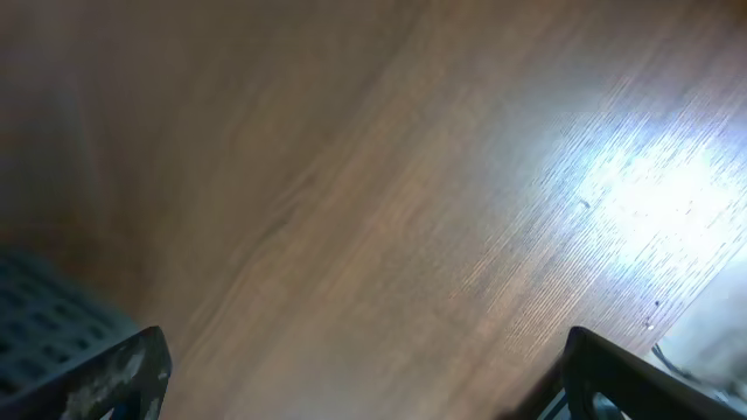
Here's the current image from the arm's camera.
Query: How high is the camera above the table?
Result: approximately 36.9 centimetres
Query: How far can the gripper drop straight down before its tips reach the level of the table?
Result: approximately 28.0 centimetres
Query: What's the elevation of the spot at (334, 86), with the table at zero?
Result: approximately 0.0 centimetres
